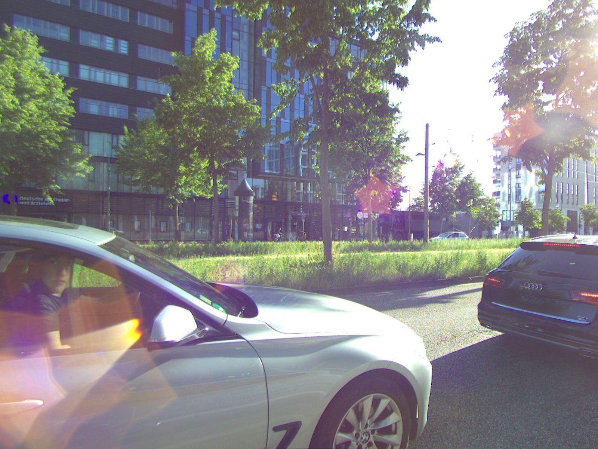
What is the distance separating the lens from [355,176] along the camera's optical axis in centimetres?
2568

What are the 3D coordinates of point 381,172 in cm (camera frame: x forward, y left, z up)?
(2336, -531, 322)

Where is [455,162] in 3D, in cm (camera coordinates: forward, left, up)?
(4238, -1851, 697)

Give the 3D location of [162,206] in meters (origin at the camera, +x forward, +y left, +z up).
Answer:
(42.25, 15.22, 1.93)

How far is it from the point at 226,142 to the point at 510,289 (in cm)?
1769

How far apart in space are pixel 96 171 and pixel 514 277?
42695mm

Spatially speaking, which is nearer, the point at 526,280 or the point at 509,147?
the point at 526,280

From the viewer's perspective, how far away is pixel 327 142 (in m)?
9.52

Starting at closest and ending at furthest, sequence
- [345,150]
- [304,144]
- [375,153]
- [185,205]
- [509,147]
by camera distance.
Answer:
[304,144] → [509,147] → [345,150] → [375,153] → [185,205]

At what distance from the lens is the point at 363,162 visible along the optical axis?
22.0 meters

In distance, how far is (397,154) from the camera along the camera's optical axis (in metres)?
23.4

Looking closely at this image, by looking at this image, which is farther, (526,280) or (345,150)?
(345,150)

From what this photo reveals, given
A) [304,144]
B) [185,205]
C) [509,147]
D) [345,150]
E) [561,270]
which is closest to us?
[561,270]

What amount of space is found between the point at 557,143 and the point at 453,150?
31.4 m

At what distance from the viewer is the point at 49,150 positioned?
2443 centimetres

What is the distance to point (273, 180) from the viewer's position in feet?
177

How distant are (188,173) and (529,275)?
27.9 meters

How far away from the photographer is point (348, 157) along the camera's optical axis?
2122cm

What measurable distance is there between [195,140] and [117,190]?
26.1 meters

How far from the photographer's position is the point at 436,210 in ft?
139

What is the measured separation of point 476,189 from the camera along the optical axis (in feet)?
90.8

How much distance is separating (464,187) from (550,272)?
25.4 metres

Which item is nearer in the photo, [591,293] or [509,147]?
[591,293]
